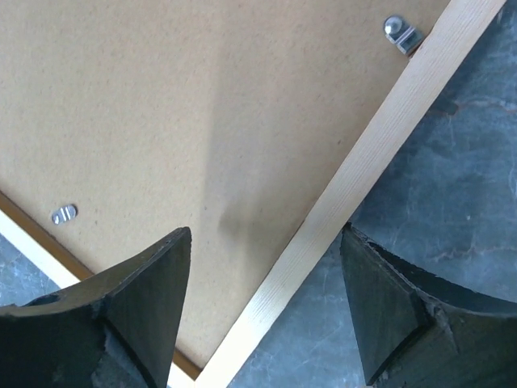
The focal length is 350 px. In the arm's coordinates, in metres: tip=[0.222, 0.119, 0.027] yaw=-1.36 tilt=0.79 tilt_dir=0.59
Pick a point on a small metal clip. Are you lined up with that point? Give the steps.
Small metal clip: pixel (402, 34)
Where the gripper would land if lowered straight down: (276, 226)
Gap right in the picture ≈ 0.051 m
Gap up in the picture ≈ 0.079 m
Picture right, in the arm's axes = (cos(yaw), sin(yaw)) = (cos(-1.36), sin(-1.36)) = (0.209, -0.978)
Picture up, in the arm's axes = (-sin(yaw), cos(yaw)) = (0.978, 0.209)
Move = gap right × picture right + gap up × picture up = 0.051 × (0.209, -0.978) + 0.079 × (0.978, 0.209) = (0.088, -0.033) m
Goal = tip + move = (0.222, 0.119) + (0.088, -0.033) = (0.310, 0.086) m
Distance to move = √(0.088² + (-0.033)²) = 0.094 m
Lined up (within 0.02 m)? 0.094 ≥ 0.02, so no
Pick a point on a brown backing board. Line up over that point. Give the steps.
Brown backing board: pixel (169, 113)
Where the gripper would land if lowered straight down: (276, 226)
Gap right in the picture ≈ -0.053 m
Gap up in the picture ≈ 0.051 m
Picture right, in the arm's axes = (cos(yaw), sin(yaw)) = (cos(-1.36), sin(-1.36)) = (0.209, -0.978)
Picture up, in the arm's axes = (-sin(yaw), cos(yaw)) = (0.978, 0.209)
Move = gap right × picture right + gap up × picture up = -0.053 × (0.209, -0.978) + 0.051 × (0.978, 0.209) = (0.039, 0.062) m
Goal = tip + move = (0.222, 0.119) + (0.039, 0.062) = (0.261, 0.181) m
Distance to move = √(0.039² + 0.062²) = 0.073 m
Lined up before the move (within 0.02 m)? 0.073 ≥ 0.02, so no
